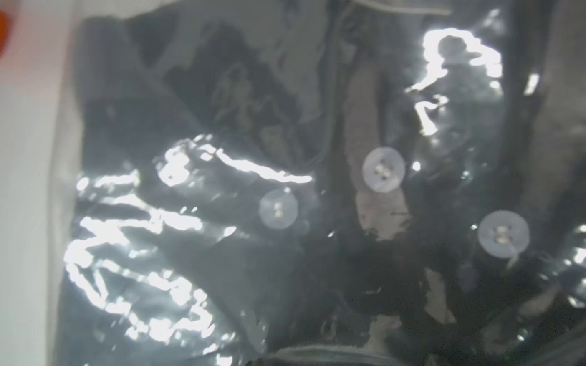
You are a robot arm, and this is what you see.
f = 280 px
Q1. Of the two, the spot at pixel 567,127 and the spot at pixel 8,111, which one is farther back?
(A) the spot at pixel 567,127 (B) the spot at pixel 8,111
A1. B

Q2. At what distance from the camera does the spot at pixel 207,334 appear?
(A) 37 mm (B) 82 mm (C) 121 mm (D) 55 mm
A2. C

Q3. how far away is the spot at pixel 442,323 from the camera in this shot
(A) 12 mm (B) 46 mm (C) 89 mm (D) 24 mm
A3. C

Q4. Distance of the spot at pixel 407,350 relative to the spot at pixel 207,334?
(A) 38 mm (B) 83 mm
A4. B

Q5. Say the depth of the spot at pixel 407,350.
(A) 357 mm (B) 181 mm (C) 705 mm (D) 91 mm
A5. D

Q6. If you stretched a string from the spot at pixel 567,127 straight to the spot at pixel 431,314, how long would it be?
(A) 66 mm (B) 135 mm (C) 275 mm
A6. A

